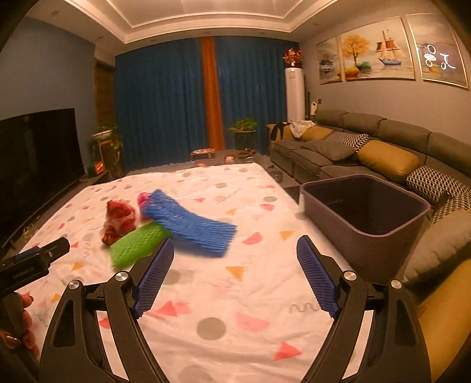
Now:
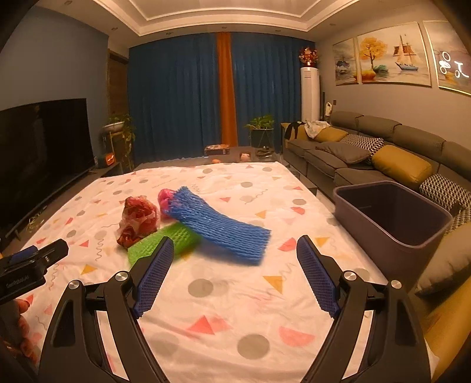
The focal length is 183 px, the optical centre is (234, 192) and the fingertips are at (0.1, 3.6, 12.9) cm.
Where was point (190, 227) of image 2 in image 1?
[162, 224]
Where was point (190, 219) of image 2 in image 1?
[162, 217]
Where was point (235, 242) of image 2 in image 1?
[202, 236]
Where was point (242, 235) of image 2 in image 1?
[209, 231]
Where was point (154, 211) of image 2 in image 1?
[132, 212]
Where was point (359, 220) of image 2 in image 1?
[323, 212]
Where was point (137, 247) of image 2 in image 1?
[118, 244]
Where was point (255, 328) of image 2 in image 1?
[213, 312]
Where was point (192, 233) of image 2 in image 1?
[163, 230]
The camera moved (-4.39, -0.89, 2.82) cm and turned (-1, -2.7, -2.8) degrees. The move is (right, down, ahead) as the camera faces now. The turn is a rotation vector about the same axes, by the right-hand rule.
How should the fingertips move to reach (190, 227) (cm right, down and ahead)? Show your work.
Match in image 1: (162, 224)
Lens distortion: too large to triangulate
Estimated depth ≈ 26.5 cm
Right of the camera ≈ -6.6 cm
Down from the camera ≈ 5.2 cm
Offset = (right, down, depth) - fingertips = (-6.6, 5.2, 26.5) - (0.1, 3.6, 12.9) = (-6.7, 1.6, 13.6) cm
Between the fingers? no
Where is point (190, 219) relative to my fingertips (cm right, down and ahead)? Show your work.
Match in image 1: (162, 217)
Lens distortion: too large to triangulate
Estimated depth ≈ 27.3 cm
Right of the camera ≈ -6.8 cm
Down from the camera ≈ 4.1 cm
Offset = (right, down, depth) - fingertips = (-6.8, 4.1, 27.3) - (0.1, 3.6, 12.9) = (-6.9, 0.5, 14.4) cm
Between the fingers? no
